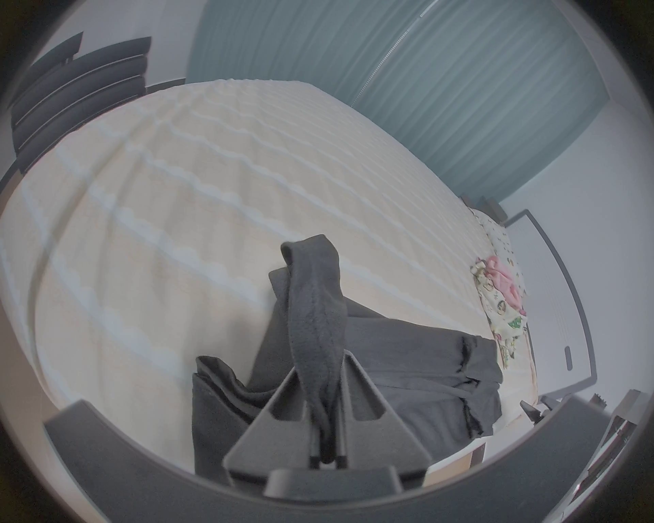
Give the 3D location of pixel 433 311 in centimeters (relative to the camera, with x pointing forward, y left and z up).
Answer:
(25.2, -17.4, -8.1)

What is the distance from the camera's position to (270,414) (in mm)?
43

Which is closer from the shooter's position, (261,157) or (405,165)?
(261,157)

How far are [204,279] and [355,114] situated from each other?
1096 millimetres

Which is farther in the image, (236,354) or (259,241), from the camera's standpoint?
(259,241)

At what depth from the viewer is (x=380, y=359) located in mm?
141

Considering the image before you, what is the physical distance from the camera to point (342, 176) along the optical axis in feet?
1.003

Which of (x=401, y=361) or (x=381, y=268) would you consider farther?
(x=381, y=268)

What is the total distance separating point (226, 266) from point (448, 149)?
5.788ft

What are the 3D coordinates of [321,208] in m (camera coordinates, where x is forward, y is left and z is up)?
(0.231, 0.005, 0.070)

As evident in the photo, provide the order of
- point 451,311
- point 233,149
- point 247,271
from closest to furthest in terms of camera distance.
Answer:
1. point 247,271
2. point 233,149
3. point 451,311

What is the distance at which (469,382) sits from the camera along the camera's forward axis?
0.176 metres

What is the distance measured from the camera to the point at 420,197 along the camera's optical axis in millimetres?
501

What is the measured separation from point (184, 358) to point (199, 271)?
0.066 m

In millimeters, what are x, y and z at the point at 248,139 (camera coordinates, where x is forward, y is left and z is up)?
(232, 123, 194)

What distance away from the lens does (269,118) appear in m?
0.303

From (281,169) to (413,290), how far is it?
0.861 ft

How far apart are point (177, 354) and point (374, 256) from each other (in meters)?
0.235

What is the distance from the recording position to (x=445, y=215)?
57.9 cm

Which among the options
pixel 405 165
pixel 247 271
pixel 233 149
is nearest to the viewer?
pixel 247 271

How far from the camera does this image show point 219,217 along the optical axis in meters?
0.153

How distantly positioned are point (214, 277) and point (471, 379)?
13.29 inches

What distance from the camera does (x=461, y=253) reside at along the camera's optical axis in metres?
0.472
